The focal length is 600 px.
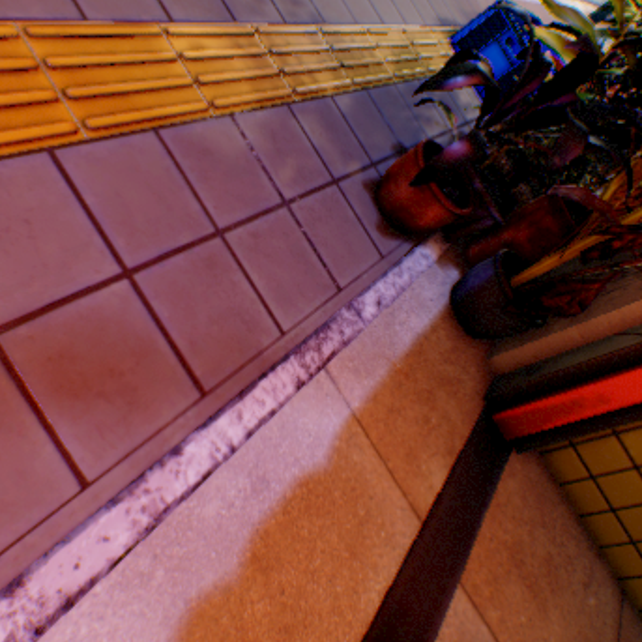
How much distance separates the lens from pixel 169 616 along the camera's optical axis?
1133 mm

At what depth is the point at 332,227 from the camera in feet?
6.67

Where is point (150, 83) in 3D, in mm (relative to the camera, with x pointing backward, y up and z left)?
(-1623, 672, 482)

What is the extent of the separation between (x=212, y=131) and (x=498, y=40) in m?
2.76

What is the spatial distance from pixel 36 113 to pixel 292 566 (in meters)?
1.18

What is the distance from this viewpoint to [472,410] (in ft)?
7.34

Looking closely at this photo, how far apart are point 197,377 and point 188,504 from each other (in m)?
0.28

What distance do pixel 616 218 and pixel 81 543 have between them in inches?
79.0

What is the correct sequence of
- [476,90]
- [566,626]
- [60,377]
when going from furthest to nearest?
[476,90] → [566,626] → [60,377]

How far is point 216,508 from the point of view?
129 cm

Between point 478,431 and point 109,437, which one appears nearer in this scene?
point 109,437

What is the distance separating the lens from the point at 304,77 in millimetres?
2298

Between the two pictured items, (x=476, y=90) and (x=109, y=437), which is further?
(x=476, y=90)

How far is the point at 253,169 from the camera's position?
6.03ft

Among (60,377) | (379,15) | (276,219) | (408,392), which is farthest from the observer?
(379,15)

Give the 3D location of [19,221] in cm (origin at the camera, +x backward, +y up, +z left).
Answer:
(-119, 21, 62)

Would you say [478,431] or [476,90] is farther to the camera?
[476,90]

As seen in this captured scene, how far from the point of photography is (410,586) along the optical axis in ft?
5.33

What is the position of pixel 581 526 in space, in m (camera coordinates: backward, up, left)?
(-2.50, -0.81, -1.03)

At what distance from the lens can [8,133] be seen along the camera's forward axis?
1.23 metres

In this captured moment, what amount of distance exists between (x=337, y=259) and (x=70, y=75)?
96 cm

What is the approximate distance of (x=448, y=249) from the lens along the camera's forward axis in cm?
264

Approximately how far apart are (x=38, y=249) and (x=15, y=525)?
1.74ft
